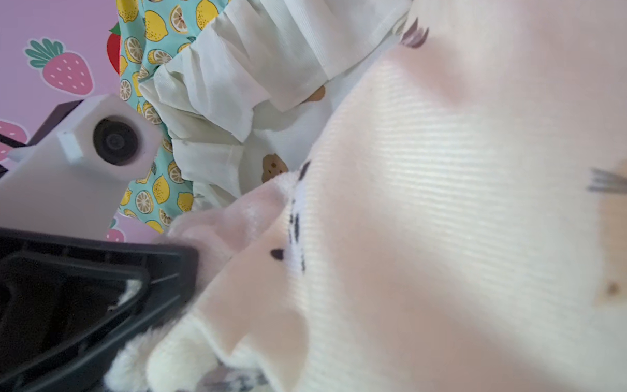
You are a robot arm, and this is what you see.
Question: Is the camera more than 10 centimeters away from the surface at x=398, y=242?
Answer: No.

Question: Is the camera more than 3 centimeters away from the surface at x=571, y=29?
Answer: Yes.

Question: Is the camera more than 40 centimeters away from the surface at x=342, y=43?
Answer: No.

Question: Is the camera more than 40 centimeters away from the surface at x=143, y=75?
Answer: No.

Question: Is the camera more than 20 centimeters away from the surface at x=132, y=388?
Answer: No.

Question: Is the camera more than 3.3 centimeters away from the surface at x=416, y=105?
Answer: Yes.

